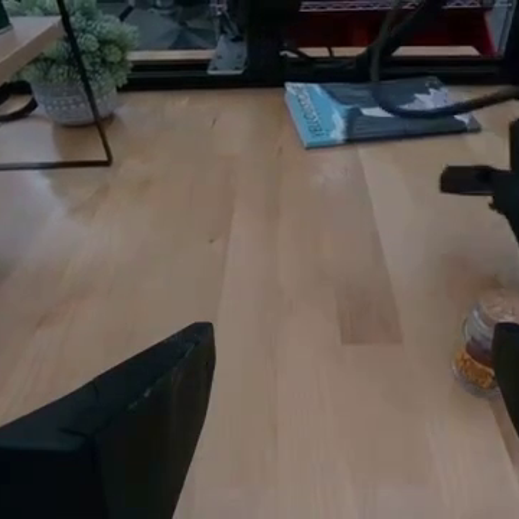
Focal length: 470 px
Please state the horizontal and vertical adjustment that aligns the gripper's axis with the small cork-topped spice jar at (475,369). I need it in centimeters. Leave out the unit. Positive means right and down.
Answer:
8.6, 9.8
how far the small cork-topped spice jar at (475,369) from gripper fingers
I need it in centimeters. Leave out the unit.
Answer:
19.3
